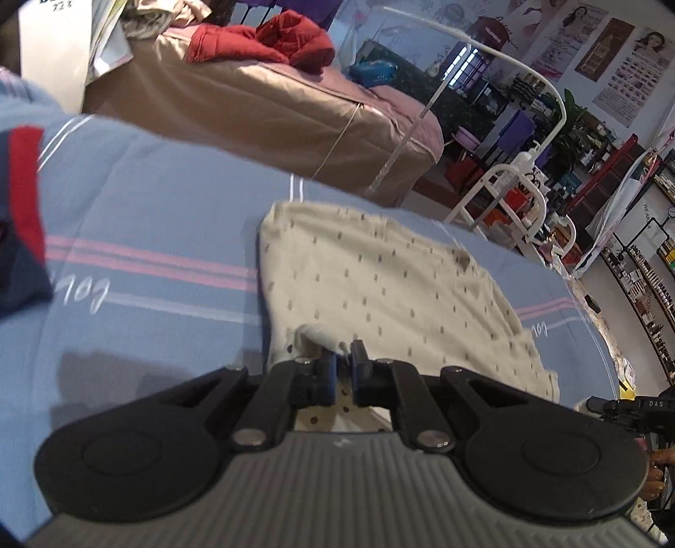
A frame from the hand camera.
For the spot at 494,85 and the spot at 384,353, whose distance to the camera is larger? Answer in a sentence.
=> Of the spot at 494,85 and the spot at 384,353, the more distant from the viewpoint is the spot at 494,85.
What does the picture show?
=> A black gripper is in front of a bed with a blue striped cover and a spotted cream cloth, in a cluttered room with shelves and wall posters.
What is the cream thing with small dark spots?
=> It is a piece of cloth, possibly a garment.
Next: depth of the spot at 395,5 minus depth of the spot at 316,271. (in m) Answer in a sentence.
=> Behind the spot at 316,271, at a greater camera distance, sits the spot at 395,5, by 2.23 meters.
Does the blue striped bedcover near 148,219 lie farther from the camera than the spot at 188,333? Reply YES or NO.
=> YES
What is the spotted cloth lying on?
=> It is lying on a blue bedcover with pink and white stripes.
